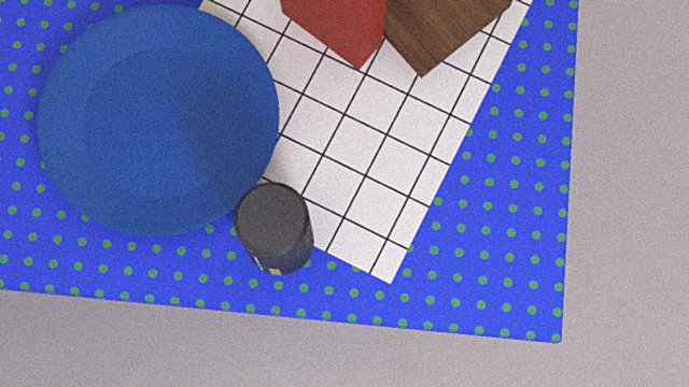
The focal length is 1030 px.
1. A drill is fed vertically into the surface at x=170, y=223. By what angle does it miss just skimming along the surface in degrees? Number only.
70
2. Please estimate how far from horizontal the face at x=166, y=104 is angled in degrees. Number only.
0
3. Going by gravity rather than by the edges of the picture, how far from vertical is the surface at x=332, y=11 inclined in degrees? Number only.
0
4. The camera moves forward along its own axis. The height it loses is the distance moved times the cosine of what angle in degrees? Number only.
13
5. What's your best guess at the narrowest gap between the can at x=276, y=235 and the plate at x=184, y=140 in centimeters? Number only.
1.9
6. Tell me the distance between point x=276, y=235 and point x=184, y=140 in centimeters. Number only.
19.6
